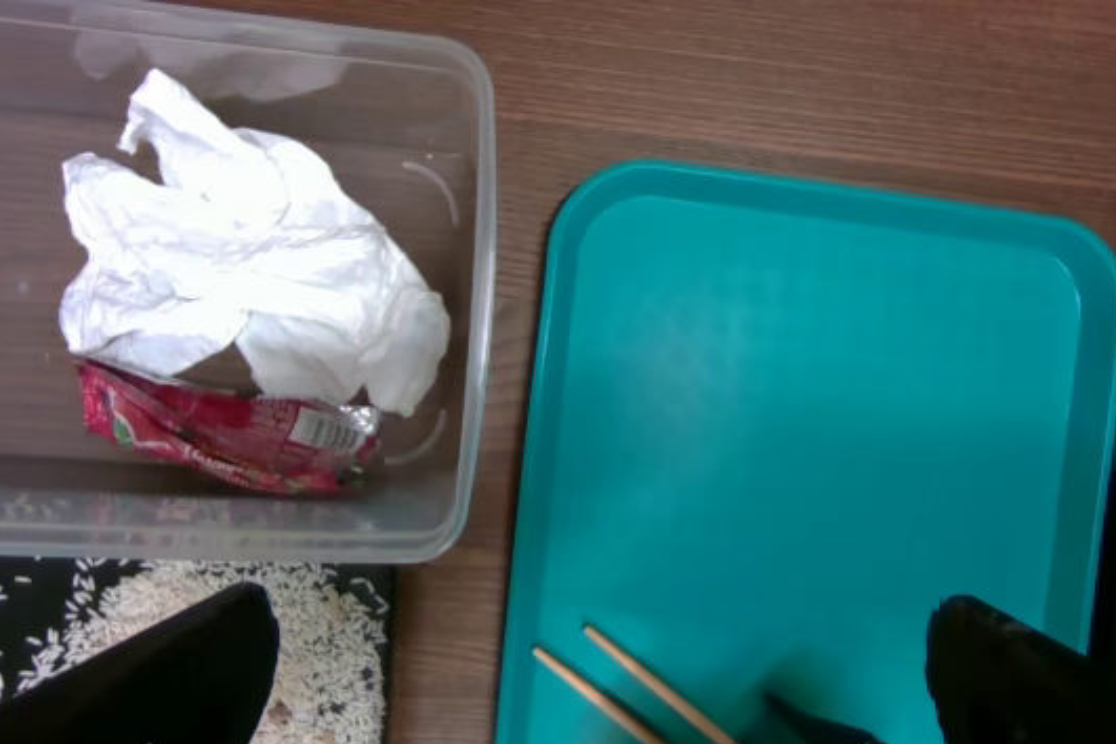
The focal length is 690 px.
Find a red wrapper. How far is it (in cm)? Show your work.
Location: (274, 444)
Edges: (85, 410), (367, 458)
Size in the image = √((367 - 85)² + (458 - 410)²) = 286 px
Actual size ≈ 12.4 cm
Depth = focal length × actual size / size in the image = 690 × 12.4 / 286 = 29.9 cm
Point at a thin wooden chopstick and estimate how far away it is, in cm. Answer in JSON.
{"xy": [549, 660], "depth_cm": 34.1}
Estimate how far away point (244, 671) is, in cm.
8.8
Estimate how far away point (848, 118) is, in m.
0.35
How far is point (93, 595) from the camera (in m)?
0.32
